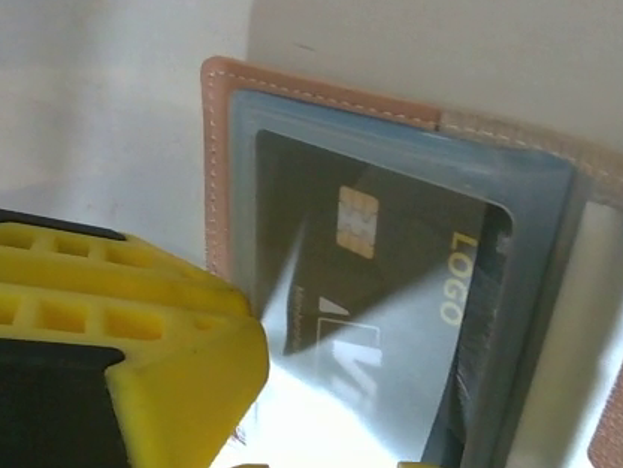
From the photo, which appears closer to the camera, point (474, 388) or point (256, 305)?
point (474, 388)

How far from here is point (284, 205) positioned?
116 millimetres

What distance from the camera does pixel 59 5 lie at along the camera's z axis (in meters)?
0.181

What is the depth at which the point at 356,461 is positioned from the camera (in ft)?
0.405

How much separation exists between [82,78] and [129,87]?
2.6 centimetres

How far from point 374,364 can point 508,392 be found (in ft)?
0.080

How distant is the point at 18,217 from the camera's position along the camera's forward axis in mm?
137

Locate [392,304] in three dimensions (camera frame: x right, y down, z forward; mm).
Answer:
(14, 12, 100)

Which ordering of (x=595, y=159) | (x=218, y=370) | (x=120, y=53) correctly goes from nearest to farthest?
(x=595, y=159)
(x=218, y=370)
(x=120, y=53)

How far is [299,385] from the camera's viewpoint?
12.7 centimetres

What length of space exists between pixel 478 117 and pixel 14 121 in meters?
0.192

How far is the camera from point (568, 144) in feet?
0.288

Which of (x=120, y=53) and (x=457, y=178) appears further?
(x=120, y=53)

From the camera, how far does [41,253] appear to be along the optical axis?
0.122 metres

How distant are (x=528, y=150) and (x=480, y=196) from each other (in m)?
0.013

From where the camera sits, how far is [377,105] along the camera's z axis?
0.110 meters

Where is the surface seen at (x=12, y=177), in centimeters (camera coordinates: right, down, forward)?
(-12.1, -2.3, 24.1)

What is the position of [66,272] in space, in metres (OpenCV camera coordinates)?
(-0.050, 0.008, 0.120)

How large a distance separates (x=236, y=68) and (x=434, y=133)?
5.4cm

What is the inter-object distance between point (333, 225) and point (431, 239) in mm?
21

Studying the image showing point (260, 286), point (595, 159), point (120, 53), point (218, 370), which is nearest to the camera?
point (595, 159)

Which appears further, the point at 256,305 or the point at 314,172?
the point at 256,305

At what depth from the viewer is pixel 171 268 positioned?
0.136 metres
